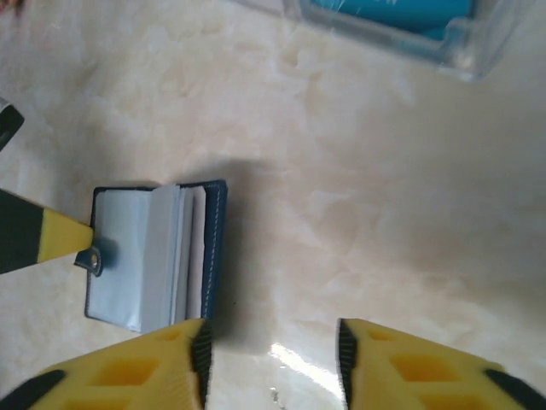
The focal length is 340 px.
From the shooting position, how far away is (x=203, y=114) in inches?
8.71

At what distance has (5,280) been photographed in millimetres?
371

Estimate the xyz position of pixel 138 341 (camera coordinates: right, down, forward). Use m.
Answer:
(-0.031, 0.030, 0.076)

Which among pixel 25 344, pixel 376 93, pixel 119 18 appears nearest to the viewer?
pixel 376 93

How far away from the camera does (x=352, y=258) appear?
0.523ft

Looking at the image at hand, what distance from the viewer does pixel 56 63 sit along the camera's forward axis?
34.6cm

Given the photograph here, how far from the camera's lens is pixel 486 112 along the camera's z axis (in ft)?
0.439

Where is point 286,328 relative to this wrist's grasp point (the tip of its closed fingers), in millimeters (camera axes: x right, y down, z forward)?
(6, 27, 82)

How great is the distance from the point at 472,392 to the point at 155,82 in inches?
10.36

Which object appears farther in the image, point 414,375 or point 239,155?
point 239,155

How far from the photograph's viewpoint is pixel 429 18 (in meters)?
0.127

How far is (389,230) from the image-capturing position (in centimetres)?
15.1

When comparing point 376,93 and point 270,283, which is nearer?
point 376,93

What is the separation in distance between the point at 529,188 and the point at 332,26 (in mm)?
120

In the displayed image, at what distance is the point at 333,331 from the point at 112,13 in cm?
31.8

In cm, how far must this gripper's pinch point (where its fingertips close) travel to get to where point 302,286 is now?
8.1

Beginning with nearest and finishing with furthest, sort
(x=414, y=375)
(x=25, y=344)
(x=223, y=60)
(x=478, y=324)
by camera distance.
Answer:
(x=414, y=375) < (x=478, y=324) < (x=223, y=60) < (x=25, y=344)

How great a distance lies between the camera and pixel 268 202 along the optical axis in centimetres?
18.8

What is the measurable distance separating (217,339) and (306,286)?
0.229 ft

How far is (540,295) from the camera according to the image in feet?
0.394

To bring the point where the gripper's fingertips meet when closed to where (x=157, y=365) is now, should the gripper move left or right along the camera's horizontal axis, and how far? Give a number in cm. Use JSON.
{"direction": "left", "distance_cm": 2.4}

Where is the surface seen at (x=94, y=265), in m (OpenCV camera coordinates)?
(-0.135, 0.043, 0.252)

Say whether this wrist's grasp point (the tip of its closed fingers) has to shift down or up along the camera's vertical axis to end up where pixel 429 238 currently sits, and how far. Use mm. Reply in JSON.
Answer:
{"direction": "up", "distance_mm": 23}

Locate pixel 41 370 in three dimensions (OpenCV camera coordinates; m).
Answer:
(-0.218, 0.152, 0.312)

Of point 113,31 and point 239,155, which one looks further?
point 113,31

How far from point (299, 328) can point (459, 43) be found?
0.475 feet

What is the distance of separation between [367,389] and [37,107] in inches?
17.00
